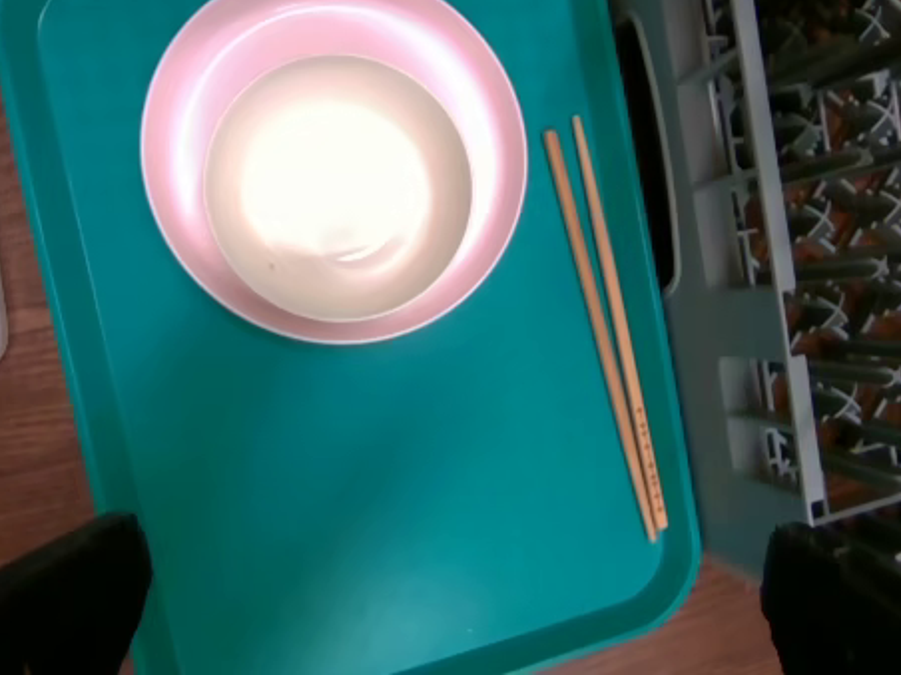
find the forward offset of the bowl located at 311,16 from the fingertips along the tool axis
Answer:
28.7 cm
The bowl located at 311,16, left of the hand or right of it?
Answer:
left
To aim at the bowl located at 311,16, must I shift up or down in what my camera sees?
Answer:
up
